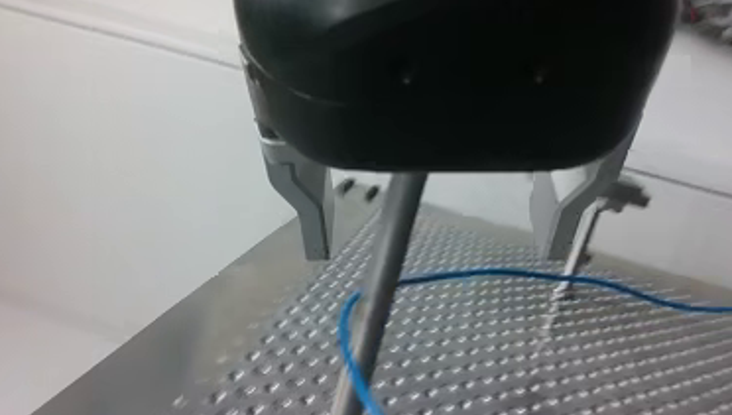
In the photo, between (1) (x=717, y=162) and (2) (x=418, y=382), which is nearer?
(2) (x=418, y=382)

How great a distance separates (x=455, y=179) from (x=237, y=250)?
0.501 meters

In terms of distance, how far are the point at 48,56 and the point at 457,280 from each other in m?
1.148

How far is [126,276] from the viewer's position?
1396 mm

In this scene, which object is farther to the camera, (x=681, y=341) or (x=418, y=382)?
(x=681, y=341)

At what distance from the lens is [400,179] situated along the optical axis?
0.616 feet

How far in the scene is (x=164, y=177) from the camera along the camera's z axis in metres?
1.302

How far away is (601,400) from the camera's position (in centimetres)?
36.8

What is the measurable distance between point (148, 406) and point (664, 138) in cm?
121.7

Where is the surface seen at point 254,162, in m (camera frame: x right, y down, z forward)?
(-0.228, -0.093, 1.240)

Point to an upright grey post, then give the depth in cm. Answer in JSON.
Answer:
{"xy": [374, 296], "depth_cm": 20.0}

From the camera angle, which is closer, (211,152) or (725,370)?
(725,370)

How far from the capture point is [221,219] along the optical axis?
4.256 feet

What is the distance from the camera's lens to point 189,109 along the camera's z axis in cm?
123.9

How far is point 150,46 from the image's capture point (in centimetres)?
122.5

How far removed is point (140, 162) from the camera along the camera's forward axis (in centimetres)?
130.4

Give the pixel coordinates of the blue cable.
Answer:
(487, 272)

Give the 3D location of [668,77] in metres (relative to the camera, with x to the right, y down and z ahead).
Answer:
(0.615, -0.264, 1.201)

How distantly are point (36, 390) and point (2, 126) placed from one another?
0.581 metres
